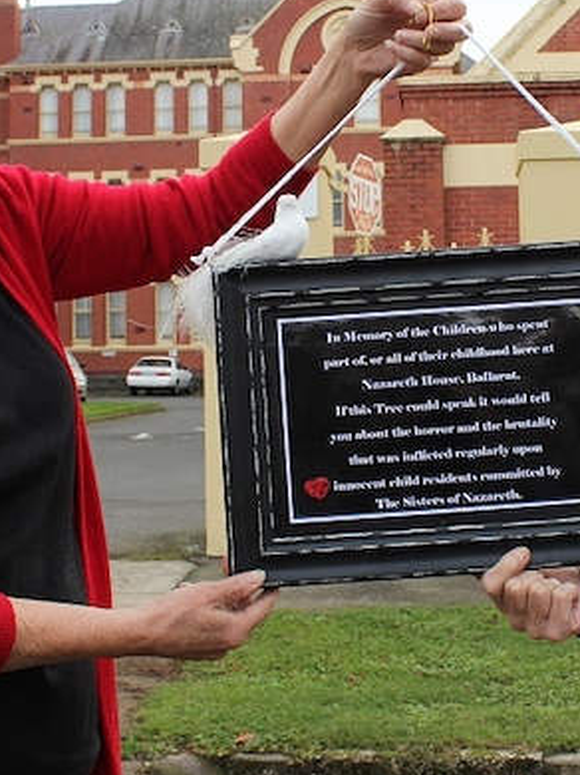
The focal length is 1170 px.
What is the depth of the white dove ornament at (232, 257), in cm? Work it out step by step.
Edges: (175, 327), (301, 207)
Real size: about 29.6 cm
Apparent size = sqrt((301 - 175)^2 + (327 - 207)^2) = 174 px
Distance = focal length * real size / apparent size = 1170 * 29.6 / 174 = 199.0 cm
